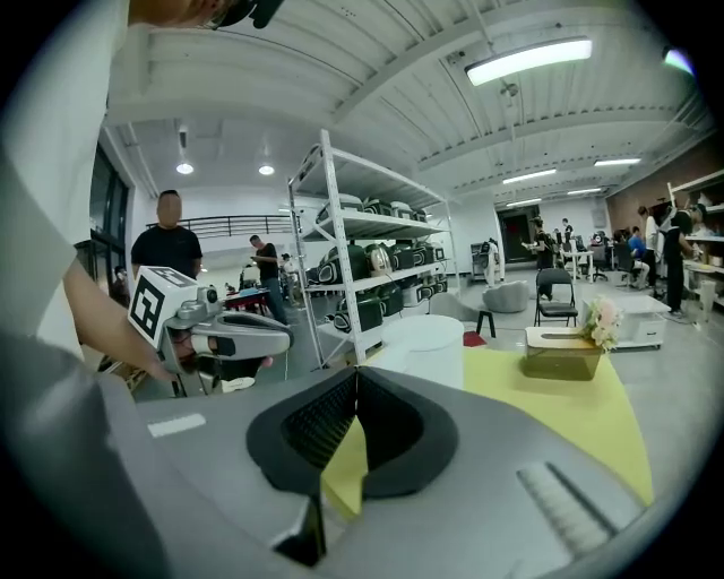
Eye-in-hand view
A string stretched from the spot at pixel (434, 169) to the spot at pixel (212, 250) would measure 7.1 m.
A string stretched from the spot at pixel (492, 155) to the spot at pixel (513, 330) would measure 3.2 m.
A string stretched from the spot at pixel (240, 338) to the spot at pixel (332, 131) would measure 2.4 m.
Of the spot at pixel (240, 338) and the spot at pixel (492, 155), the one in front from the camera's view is the spot at pixel (240, 338).
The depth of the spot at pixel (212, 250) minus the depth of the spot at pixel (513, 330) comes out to 3.2 m.
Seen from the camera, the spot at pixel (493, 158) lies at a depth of 2.5 m.
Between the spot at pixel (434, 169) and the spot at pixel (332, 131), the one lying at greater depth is the spot at pixel (434, 169).
